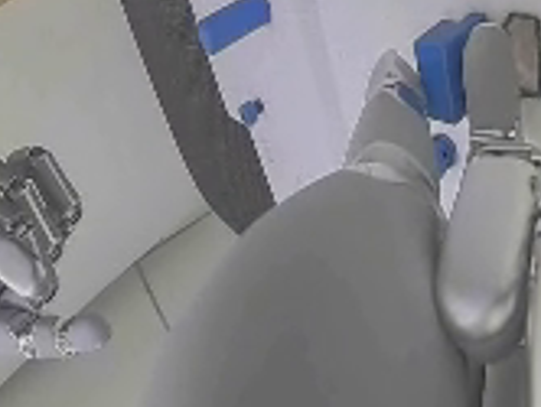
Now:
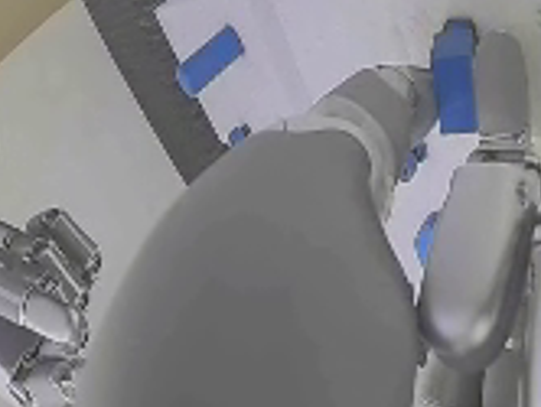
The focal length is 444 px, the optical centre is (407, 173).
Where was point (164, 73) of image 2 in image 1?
[177, 31]
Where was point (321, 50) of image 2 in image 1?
[356, 31]
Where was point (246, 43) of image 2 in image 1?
[274, 11]
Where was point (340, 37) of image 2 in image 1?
[381, 19]
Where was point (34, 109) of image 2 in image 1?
[37, 54]
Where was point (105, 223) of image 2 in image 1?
[93, 184]
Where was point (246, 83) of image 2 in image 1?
[267, 53]
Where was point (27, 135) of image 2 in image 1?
[27, 78]
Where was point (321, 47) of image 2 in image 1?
[357, 27]
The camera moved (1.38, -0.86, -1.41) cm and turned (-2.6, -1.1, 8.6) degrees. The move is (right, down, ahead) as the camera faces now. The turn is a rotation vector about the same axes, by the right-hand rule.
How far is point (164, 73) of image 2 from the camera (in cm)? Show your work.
Match in image 1: (177, 31)
Lens distortion: too large to triangulate
Estimated depth: about 41.0 cm
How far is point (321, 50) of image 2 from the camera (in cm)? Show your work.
Match in image 1: (356, 31)
Lens distortion: too large to triangulate
Estimated depth: about 19.9 cm
